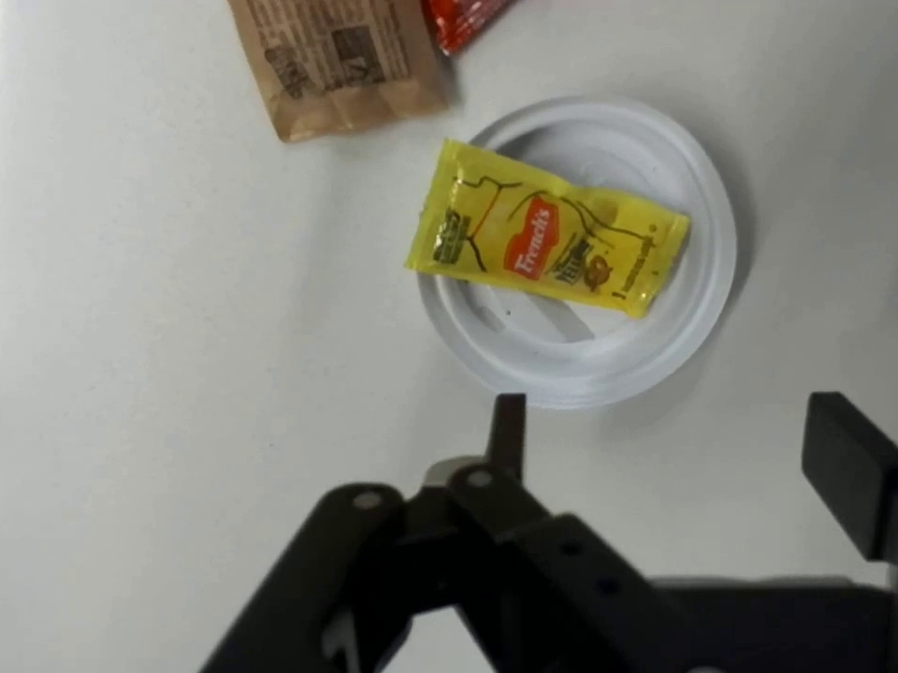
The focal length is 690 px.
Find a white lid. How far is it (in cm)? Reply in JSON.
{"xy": [580, 356], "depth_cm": 22.2}
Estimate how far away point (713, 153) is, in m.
0.21
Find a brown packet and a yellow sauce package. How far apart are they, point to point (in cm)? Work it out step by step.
Brown packet: at (339, 52), depth ~ 18.1 cm
Yellow sauce package: at (534, 235), depth ~ 19.6 cm
Difference across the image ~ 6.9 cm
Depth difference = 19.6 - 18.1 = 1.5 cm
Straight-line distance = sqrt(difference across the image**2 + depth difference**2) = sqrt(6.9**2 + 1.5**2) = 7.1 cm
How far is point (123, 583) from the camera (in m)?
0.25
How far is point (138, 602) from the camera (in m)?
0.25
